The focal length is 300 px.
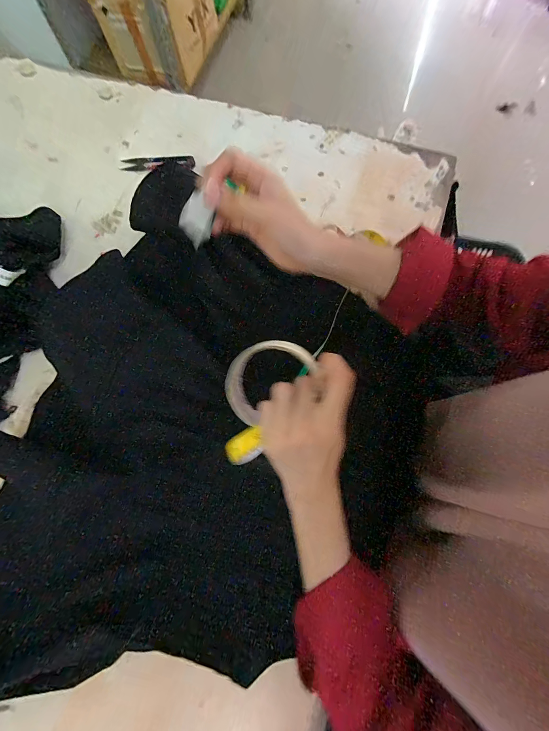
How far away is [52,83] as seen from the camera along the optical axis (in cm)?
52.4

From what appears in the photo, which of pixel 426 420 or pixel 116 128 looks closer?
pixel 426 420

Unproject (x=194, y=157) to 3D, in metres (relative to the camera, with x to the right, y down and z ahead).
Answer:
(-0.127, -0.327, 0.480)

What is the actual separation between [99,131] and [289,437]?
586 millimetres

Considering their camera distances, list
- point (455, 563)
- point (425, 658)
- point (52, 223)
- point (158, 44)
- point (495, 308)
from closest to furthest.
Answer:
point (425, 658) < point (455, 563) < point (495, 308) < point (52, 223) < point (158, 44)

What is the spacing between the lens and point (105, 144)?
493mm

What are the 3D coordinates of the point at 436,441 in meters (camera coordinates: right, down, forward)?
(0.177, 0.083, 0.331)

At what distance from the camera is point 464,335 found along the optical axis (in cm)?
33.5

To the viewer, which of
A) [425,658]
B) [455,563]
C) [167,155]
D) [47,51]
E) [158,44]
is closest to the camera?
[425,658]

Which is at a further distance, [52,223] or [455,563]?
[52,223]

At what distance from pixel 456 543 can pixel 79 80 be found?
0.864 metres

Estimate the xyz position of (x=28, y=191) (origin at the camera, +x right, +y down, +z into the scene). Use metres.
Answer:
(-0.382, -0.270, 0.473)

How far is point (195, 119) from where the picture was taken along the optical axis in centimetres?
50.4

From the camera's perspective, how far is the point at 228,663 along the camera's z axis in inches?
11.17

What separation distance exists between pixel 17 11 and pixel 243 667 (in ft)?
6.866

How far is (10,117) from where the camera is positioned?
50.8cm

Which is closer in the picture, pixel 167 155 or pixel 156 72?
pixel 167 155

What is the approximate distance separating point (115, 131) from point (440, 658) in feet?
2.518

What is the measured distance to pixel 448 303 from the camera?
0.338 m

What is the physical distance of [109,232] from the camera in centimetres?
44.6

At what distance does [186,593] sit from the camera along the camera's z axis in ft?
1.022

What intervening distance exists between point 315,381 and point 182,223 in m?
0.187

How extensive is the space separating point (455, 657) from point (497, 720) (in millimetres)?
35
